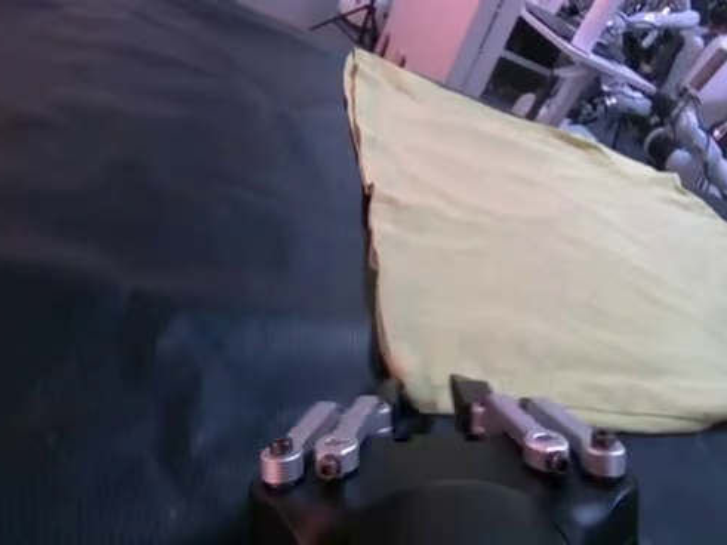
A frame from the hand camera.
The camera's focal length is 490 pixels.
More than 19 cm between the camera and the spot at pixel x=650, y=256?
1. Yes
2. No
1
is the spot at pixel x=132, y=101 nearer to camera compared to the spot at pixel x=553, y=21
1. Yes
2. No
1
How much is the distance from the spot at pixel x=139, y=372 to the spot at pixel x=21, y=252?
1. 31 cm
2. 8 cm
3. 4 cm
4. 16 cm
2
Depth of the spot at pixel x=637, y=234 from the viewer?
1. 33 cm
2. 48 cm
2
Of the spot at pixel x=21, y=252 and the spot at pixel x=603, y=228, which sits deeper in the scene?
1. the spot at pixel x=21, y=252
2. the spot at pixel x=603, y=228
2
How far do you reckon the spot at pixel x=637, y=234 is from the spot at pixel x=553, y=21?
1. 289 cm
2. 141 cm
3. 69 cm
2
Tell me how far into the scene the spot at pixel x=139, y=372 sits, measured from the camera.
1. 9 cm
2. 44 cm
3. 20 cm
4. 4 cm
3
